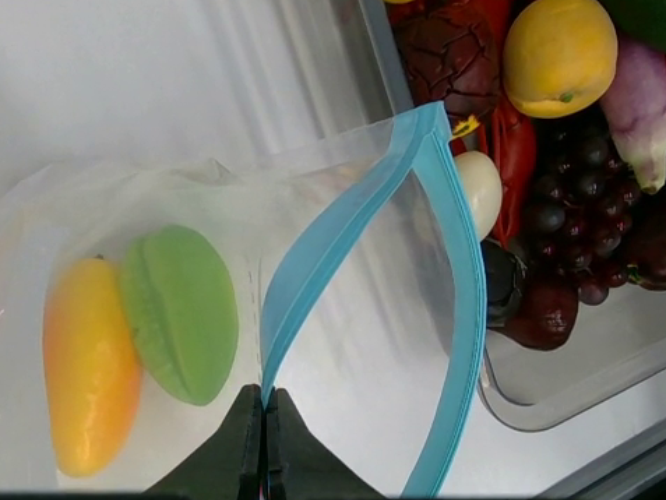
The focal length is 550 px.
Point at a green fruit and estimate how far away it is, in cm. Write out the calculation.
Location: (176, 284)
Endpoints: (160, 230), (207, 402)
Size in the image = sqrt((207 - 160)^2 + (402 - 230)^2) = 178 px
Physical size: about 10.0 cm
Distance from the camera = focal length * physical size / size in the image = 550 * 10.0 / 178 = 30.9 cm
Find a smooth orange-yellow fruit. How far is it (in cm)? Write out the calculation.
Location: (92, 366)
Endpoints: (79, 260), (104, 467)
Size in the image = sqrt((104 - 79)^2 + (467 - 260)^2) = 209 px
Physical size: about 11.5 cm
Distance from the camera = focal length * physical size / size in the image = 550 * 11.5 / 209 = 30.3 cm
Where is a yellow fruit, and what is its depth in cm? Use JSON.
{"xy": [560, 52], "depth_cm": 29.1}
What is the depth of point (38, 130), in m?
0.310
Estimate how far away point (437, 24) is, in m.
0.277
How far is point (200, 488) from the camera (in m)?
0.079
